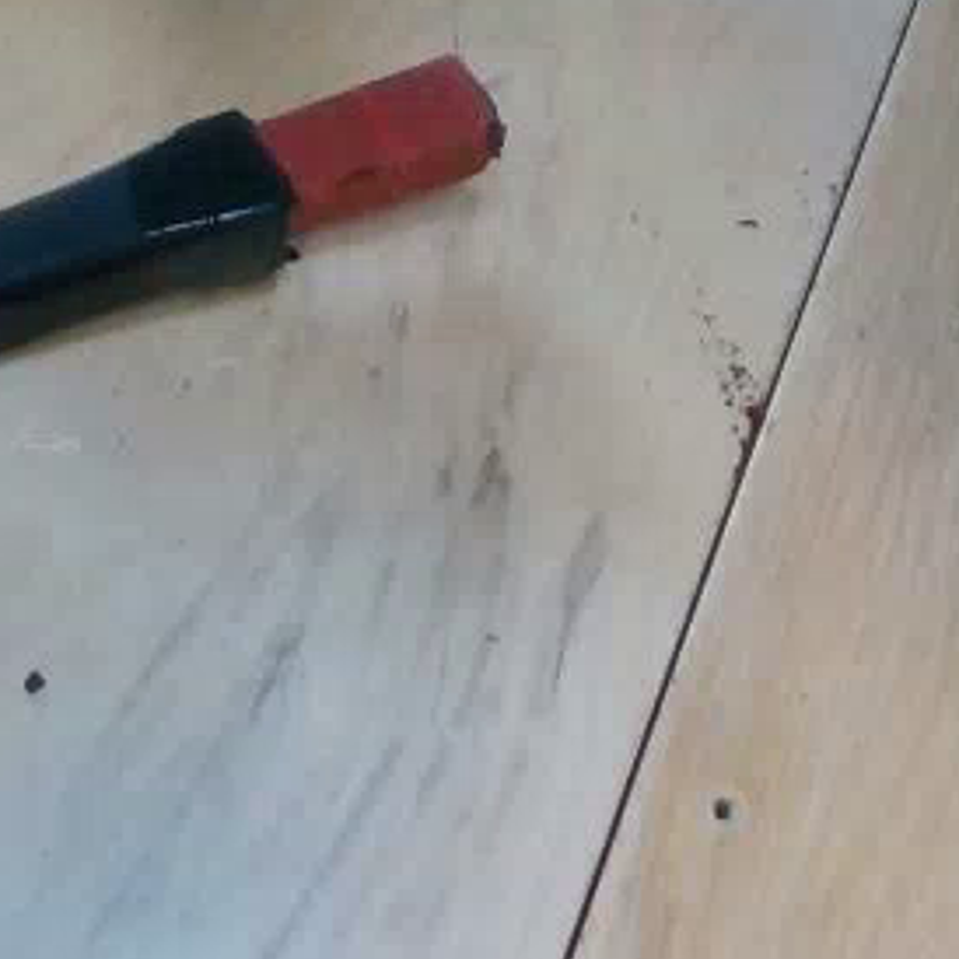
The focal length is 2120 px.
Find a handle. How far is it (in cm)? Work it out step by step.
Pixel: (194, 215)
Opposite edges: (84, 180), (135, 303)
Span in the image = sqrt((135 - 84)^2 + (303 - 180)^2) = 133 px
Physical span: about 2.5 cm
Depth = focal length * physical span / span in the image = 2120 * 2.5 / 133 = 39.8 cm
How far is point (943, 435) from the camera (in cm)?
41.8
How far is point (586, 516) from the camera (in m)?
0.399
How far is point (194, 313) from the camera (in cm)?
41.6
